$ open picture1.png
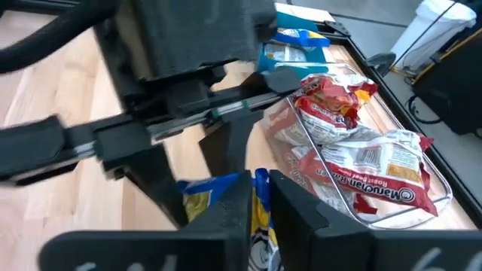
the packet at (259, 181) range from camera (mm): 99
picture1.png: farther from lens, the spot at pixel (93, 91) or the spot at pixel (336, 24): spot at pixel (336, 24)
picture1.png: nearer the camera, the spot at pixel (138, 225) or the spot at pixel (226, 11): spot at pixel (226, 11)
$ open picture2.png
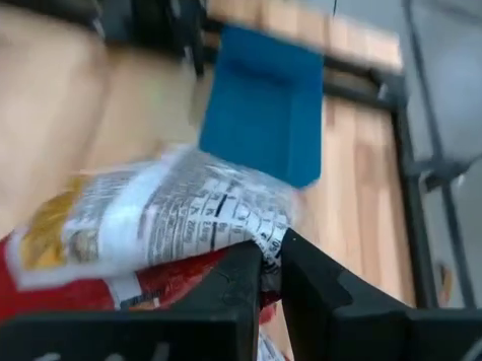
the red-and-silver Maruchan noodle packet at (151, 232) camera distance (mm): 100
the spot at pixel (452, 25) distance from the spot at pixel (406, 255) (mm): 2527
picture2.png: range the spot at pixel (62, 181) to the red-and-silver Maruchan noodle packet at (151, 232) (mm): 273
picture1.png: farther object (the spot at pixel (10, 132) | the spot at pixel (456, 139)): spot at pixel (456, 139)
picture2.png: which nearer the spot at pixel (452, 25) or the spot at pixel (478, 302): spot at pixel (478, 302)
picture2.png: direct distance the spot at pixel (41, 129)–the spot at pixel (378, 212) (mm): 400
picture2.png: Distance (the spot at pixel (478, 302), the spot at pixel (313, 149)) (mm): 1433
